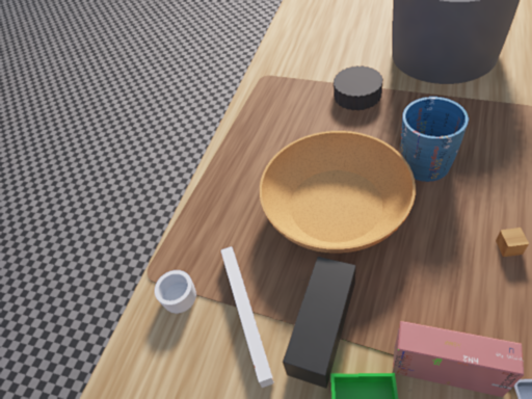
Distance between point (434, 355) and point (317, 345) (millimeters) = 80
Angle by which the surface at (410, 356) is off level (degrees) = 89
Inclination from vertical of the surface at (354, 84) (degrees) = 90
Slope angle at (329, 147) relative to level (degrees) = 54
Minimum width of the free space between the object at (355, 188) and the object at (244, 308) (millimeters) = 43
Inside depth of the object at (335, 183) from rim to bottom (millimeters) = 31
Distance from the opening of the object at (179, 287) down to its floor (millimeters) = 15
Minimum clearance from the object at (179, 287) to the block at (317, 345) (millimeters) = 97
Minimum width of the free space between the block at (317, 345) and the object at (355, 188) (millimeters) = 6
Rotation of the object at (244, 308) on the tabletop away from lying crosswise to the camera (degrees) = 73
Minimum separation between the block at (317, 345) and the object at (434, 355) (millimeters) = 41
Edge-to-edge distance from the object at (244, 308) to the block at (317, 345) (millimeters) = 11
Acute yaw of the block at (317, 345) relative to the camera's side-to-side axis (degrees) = 70
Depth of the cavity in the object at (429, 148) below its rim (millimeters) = 61
